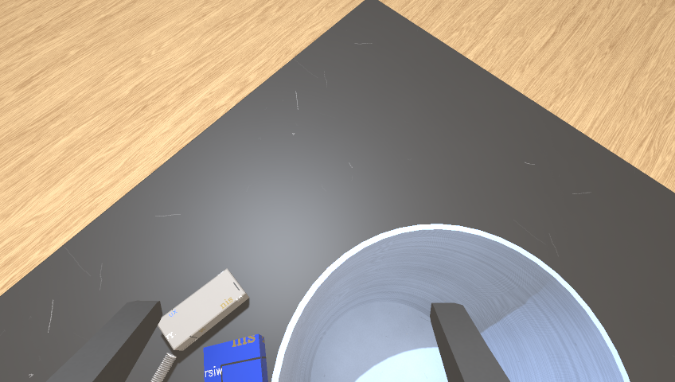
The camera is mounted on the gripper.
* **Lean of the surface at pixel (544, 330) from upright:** 3 deg
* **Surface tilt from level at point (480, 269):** 87 deg
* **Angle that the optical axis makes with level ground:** 66 deg
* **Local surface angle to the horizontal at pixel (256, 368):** 42 deg
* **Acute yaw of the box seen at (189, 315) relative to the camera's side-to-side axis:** 41 deg
